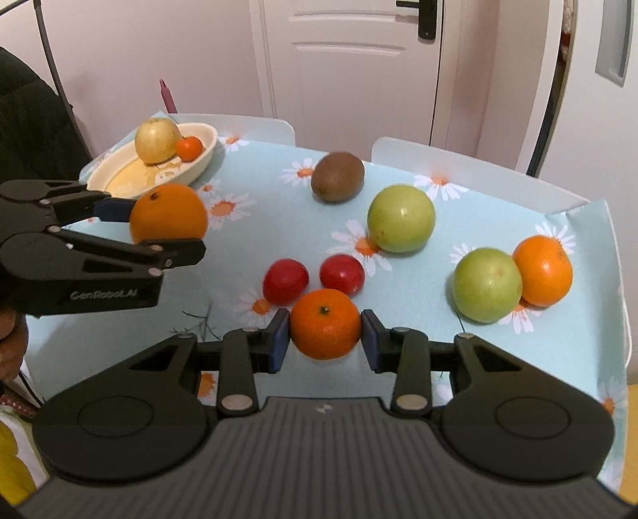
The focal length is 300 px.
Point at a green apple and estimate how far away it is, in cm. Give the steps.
Position in the image: (402, 216)
Opposite edges: (367, 218), (435, 218)
Apparent span = 435 − 367 = 68 px
True span ≈ 5.4 cm
Distance = focal length × true span / apparent span = 300 × 5.4 / 68 = 23.8 cm
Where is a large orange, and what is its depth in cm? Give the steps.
Position in the image: (324, 319)
Opposite edges: (320, 289), (330, 359)
Apparent span = √((330 − 320)² + (359 − 289)²) = 71 px
True span ≈ 3.2 cm
Distance = focal length × true span / apparent span = 300 × 3.2 / 71 = 13.5 cm
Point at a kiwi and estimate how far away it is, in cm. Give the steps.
Position in the image: (337, 177)
Opposite edges: (312, 177), (363, 177)
Apparent span = 363 − 312 = 51 px
True span ≈ 5.2 cm
Distance = focal length × true span / apparent span = 300 × 5.2 / 51 = 30.6 cm
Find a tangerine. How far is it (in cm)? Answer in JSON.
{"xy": [171, 211], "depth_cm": 18.2}
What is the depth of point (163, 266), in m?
0.156
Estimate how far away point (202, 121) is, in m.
0.407
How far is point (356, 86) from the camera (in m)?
1.095
